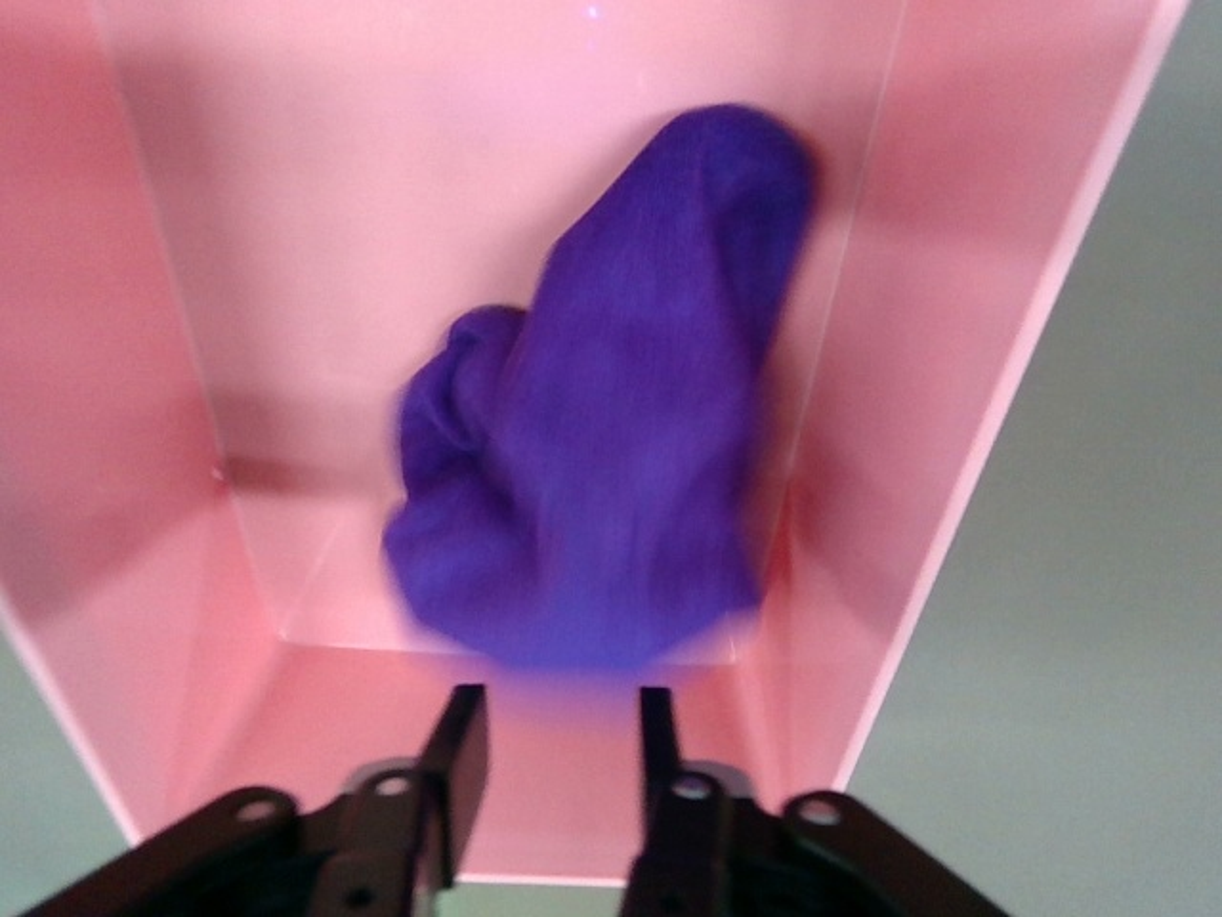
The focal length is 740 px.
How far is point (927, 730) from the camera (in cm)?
38.8
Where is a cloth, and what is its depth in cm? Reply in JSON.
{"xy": [611, 400], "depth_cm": 20.6}
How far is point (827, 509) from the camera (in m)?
0.248
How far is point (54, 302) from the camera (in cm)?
19.5
